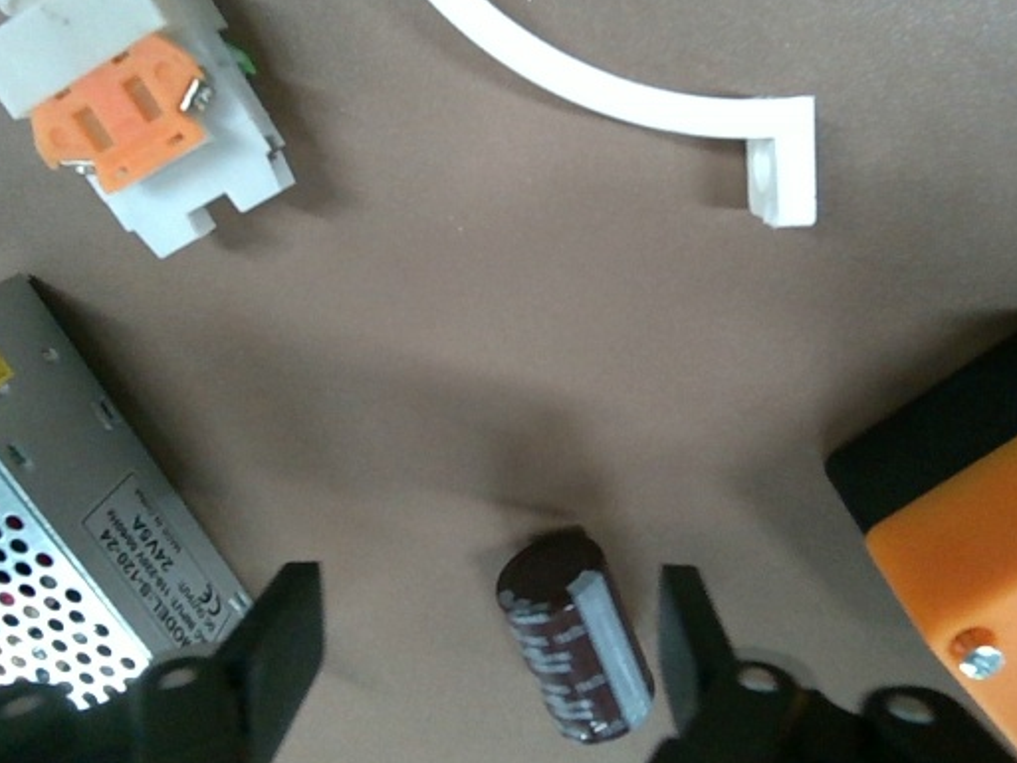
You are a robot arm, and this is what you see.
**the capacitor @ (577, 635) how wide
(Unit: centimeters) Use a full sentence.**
The width across the capacitor @ (577, 635) works out to 2.6 centimeters.

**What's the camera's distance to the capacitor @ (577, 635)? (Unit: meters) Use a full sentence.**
In camera coordinates, the capacitor @ (577, 635) has a depth of 0.179 meters.

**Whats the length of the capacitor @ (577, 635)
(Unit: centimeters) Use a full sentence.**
End to end, the capacitor @ (577, 635) spans about 5.2 centimeters.

